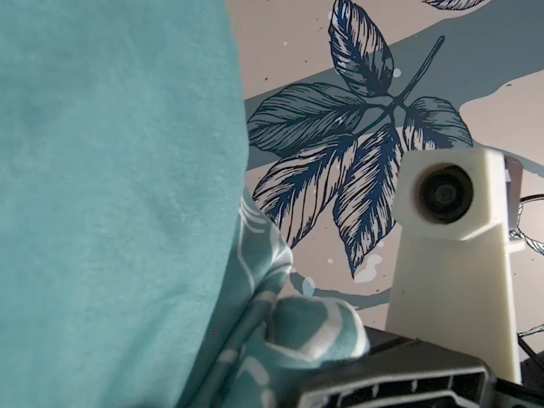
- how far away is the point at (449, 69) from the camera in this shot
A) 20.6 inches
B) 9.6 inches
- A
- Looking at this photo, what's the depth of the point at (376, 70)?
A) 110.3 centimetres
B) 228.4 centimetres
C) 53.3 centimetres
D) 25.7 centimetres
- C
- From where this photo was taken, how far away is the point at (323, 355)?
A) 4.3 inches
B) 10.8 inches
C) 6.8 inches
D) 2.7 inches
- A
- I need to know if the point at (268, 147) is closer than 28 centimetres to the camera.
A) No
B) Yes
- A
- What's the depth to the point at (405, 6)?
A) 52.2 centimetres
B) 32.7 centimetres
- A
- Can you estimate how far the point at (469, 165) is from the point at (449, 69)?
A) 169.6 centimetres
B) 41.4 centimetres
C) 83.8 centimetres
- B
